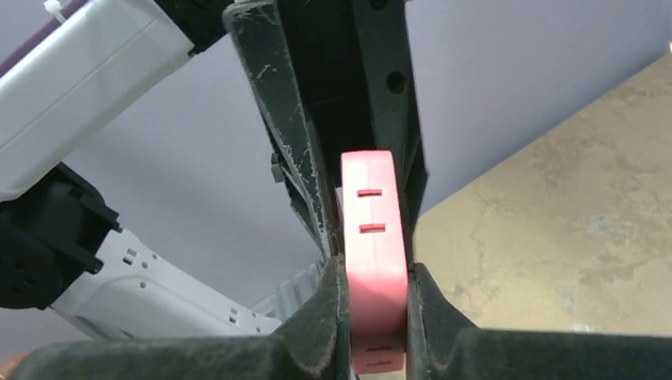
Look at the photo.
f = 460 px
In this picture, how far from the camera is the surface at (107, 297)?
Answer: Approximately 378 millimetres
Which sits closer to the camera, the surface at (83, 34) or the surface at (125, 161), in this frame?
Answer: The surface at (83, 34)
Measure how far the surface at (125, 161) and the surface at (534, 348) are from each other.
Answer: Approximately 687 millimetres
